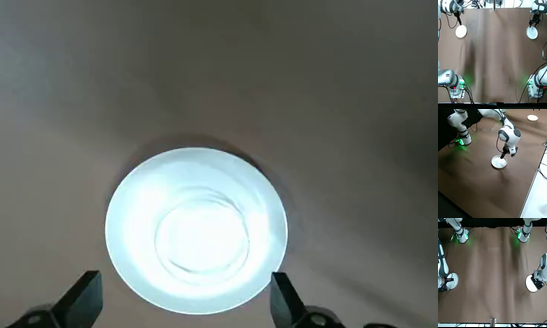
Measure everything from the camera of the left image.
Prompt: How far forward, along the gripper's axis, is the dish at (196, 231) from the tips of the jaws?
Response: 14.4cm.

